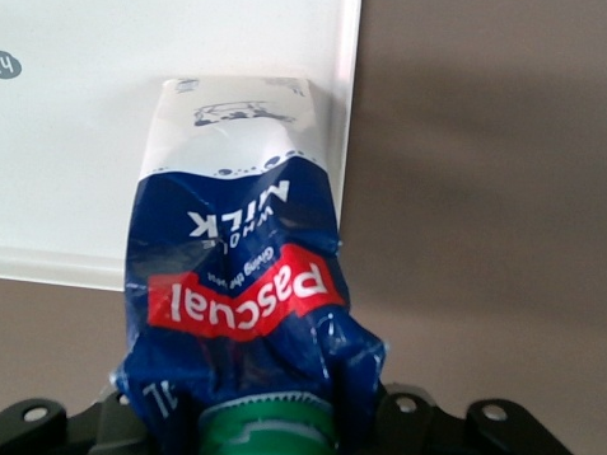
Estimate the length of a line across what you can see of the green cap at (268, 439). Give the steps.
Actual size: about 2.9 cm
Opposite edges: (201, 439), (335, 439)
Apparent size = 335 - 201 = 134 px
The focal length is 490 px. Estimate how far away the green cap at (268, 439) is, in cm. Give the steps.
Depth = focal length * actual size / apparent size = 490 * 2.9 / 134 = 10.6 cm
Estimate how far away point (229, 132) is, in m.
0.177
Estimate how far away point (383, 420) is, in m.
0.109
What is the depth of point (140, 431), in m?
0.105
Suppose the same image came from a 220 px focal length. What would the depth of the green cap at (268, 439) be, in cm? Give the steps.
Depth = focal length * actual size / apparent size = 220 * 2.9 / 134 = 4.8 cm
